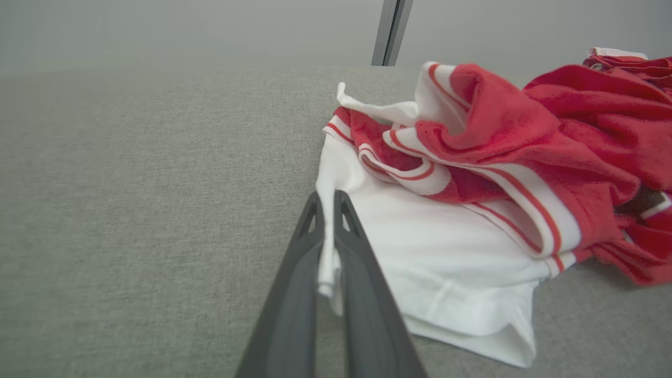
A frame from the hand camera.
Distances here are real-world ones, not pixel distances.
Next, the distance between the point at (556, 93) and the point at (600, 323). roughly 0.126 m
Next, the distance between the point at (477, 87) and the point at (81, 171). roughly 0.226 m
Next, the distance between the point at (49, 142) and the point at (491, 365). roughly 0.304 m
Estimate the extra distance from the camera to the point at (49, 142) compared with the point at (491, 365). roughly 0.067 m
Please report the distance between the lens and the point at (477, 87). roughly 0.096 m
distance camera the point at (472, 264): roughly 0.120 m
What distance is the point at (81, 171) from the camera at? roughly 0.158 m
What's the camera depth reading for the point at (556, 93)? roughly 0.143 m
